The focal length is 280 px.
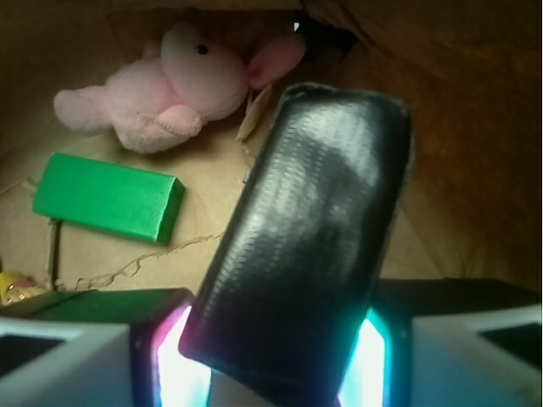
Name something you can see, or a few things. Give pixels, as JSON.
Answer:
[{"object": "pink plush bunny", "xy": [170, 89]}, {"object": "green block", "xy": [109, 197]}, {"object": "black box", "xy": [315, 238]}]

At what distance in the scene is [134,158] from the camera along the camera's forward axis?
0.139 m

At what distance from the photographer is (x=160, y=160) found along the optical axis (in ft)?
0.455
